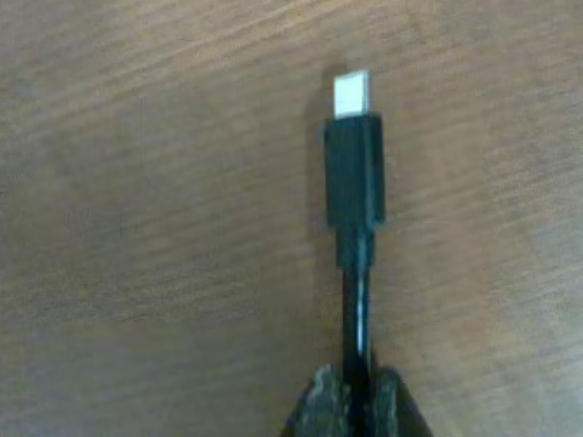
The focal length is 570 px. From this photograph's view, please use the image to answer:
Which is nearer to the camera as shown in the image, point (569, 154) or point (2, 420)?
point (569, 154)

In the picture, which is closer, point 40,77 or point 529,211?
point 529,211

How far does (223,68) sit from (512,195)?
0.188 ft

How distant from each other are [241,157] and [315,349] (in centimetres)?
3.8

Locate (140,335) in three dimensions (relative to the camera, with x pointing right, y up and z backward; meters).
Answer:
(-0.028, -0.022, -0.113)

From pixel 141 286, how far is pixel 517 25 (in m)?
0.084

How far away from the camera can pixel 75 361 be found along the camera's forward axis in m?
0.116

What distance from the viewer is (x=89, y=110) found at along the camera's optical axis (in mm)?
113

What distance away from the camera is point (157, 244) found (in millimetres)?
111

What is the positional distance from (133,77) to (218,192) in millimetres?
28

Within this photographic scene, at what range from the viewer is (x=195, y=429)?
0.111 m

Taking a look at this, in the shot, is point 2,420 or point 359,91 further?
point 2,420

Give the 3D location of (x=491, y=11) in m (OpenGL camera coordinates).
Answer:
(0.035, 0.036, -0.094)

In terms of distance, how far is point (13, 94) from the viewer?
0.117 metres

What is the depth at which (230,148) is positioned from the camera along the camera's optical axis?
0.107 meters

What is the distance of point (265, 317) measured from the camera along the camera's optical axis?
106 mm

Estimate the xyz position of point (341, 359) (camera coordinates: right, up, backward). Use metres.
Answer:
(0.009, -0.025, -0.103)

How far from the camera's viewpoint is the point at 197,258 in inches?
4.30

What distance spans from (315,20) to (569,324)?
70mm

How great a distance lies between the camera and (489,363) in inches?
3.81

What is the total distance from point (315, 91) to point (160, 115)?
0.098 ft
